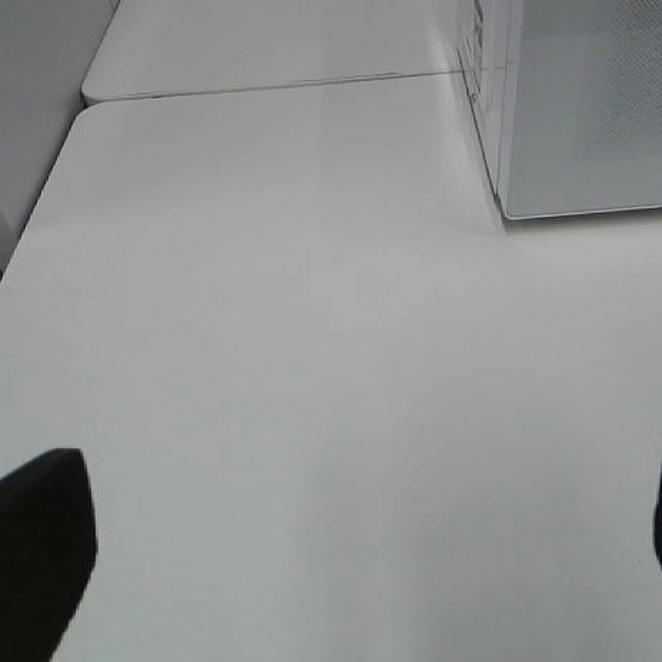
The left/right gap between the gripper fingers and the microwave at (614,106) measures 15.1 cm to the right.
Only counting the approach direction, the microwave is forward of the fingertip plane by 34.7 cm.
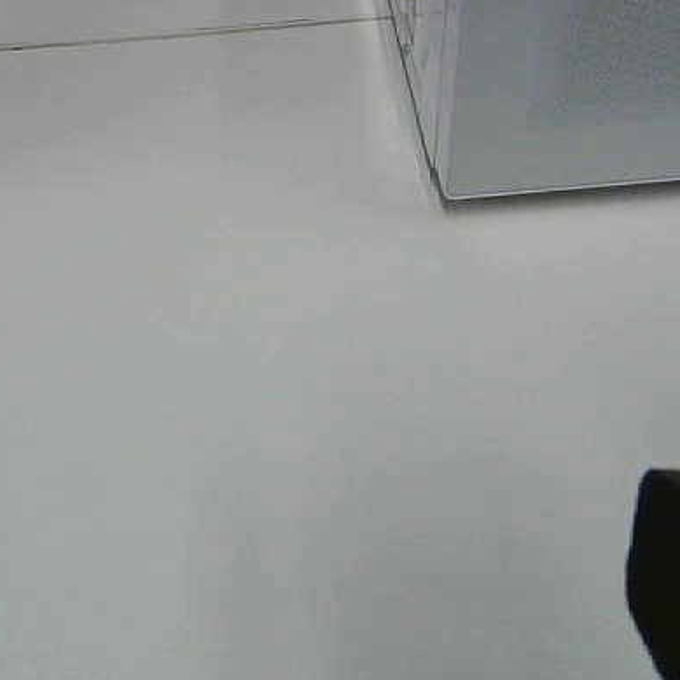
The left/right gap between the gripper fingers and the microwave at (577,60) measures 15.2 cm to the right.
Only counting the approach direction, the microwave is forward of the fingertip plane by 34.7 cm.
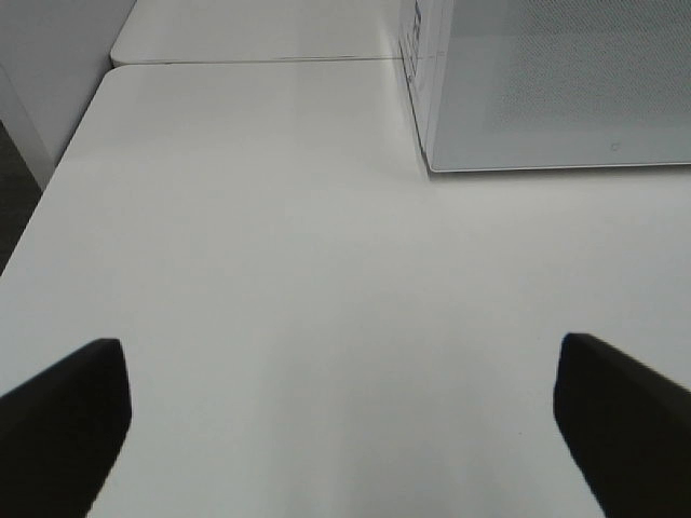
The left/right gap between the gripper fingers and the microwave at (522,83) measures 15.0 cm to the right.
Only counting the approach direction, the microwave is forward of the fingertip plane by 34.8 cm.
